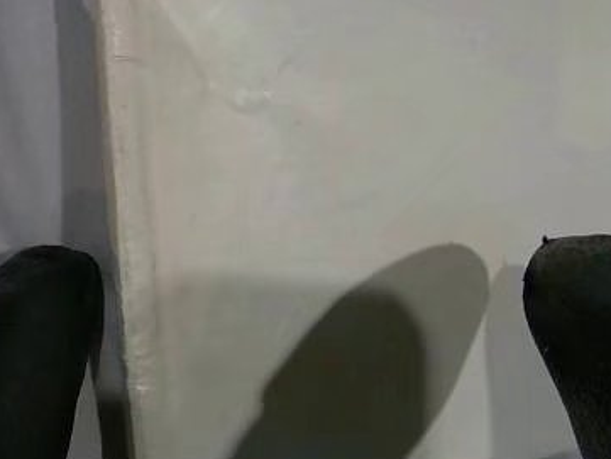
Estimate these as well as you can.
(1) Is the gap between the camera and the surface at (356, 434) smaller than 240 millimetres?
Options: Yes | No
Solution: Yes
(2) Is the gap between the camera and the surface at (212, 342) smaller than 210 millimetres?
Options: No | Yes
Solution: Yes
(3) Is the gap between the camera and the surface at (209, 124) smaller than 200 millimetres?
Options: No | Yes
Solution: Yes
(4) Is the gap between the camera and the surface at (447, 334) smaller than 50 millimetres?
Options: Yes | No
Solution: No
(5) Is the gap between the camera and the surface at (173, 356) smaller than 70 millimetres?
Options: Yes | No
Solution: No
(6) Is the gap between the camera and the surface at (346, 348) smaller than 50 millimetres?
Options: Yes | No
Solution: No
